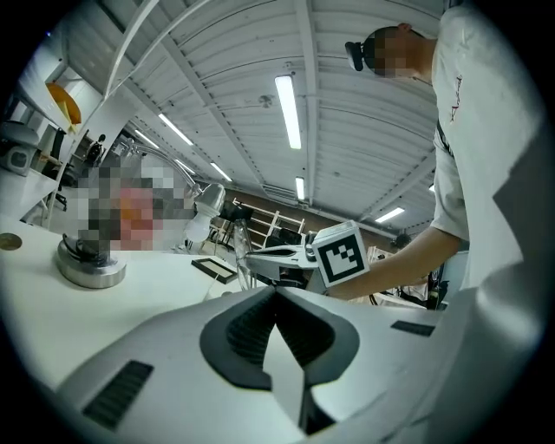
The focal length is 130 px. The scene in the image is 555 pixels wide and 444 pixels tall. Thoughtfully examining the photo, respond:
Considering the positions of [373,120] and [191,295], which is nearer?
[191,295]

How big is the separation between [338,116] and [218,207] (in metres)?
2.178

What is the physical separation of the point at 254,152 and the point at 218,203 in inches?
136.79

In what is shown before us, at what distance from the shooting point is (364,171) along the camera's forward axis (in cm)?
231.6

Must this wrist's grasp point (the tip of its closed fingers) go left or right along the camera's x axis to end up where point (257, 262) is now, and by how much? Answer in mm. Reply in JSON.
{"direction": "left", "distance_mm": 37}

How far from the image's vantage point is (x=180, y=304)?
0.664ft

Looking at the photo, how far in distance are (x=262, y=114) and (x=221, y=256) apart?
10.819 ft

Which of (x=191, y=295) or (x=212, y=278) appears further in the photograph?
(x=212, y=278)

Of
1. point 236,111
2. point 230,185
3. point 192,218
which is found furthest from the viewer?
point 230,185

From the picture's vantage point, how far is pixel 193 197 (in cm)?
23.1

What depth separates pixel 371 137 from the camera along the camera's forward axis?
5.085 feet

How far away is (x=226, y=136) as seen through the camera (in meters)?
2.592

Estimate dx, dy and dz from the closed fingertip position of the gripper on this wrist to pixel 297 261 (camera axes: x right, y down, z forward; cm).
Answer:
(2.4, 0.9, 7.7)

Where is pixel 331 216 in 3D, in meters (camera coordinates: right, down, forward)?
(1.912, -0.112, 4.284)

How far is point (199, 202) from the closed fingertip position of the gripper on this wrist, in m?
0.219

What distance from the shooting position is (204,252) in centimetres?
290.6

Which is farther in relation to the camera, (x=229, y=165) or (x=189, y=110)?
(x=229, y=165)

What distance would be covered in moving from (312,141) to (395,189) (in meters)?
2.100

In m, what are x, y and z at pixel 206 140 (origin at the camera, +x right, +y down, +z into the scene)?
(-2.054, -2.343, 3.273)

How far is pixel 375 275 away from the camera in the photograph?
173mm

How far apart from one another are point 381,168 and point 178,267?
3.079 metres

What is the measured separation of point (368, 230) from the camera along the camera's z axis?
405.8 centimetres

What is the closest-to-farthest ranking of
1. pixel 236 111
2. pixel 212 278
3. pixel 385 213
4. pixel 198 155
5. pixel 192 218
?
pixel 192 218 < pixel 212 278 < pixel 236 111 < pixel 385 213 < pixel 198 155

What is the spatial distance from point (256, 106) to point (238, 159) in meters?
2.166

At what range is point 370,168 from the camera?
7.113 feet

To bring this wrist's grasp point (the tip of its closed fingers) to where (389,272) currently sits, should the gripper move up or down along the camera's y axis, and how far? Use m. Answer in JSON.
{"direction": "down", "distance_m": 0.033}

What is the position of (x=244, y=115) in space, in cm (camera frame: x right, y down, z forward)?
(-59.1, -198.4, 207.0)
